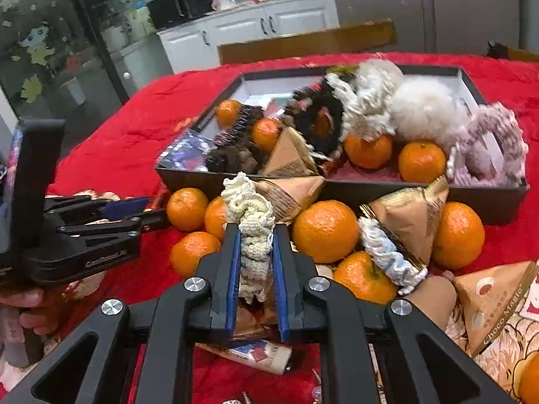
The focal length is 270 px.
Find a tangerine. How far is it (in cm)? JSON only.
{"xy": [186, 206], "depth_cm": 21.8}
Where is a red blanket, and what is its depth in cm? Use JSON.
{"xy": [127, 144], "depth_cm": 39.5}
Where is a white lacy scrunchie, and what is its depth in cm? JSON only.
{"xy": [250, 210], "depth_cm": 12.7}
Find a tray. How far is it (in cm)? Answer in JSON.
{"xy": [365, 192], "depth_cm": 16.7}
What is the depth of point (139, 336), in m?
0.064
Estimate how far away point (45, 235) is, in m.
0.141
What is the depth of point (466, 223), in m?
0.120
